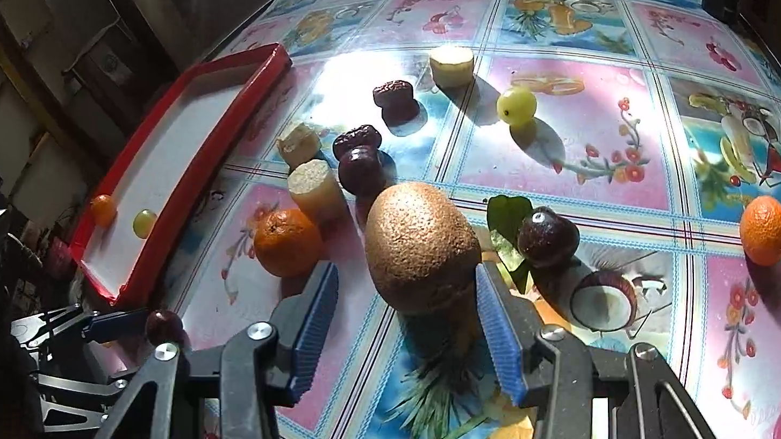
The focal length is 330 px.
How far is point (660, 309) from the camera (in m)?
0.109
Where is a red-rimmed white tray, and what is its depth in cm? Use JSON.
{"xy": [185, 136], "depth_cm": 31.2}
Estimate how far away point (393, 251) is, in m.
0.126
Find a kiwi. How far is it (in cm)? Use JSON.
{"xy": [423, 253], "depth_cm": 12.2}
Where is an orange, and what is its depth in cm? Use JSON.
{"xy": [289, 245], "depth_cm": 15.3}
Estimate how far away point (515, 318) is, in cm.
8.2
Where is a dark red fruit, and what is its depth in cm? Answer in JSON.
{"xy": [164, 325], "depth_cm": 15.0}
